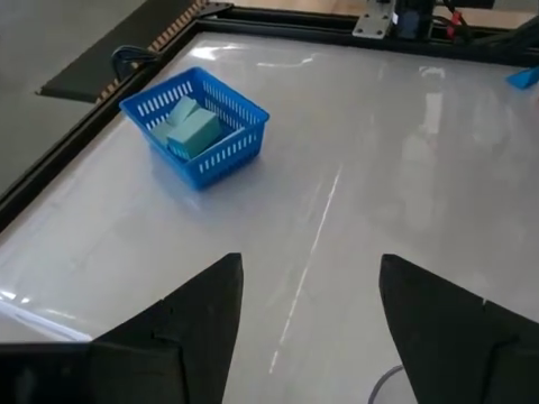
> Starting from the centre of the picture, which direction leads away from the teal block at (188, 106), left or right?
Right
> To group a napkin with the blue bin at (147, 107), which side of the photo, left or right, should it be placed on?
Left
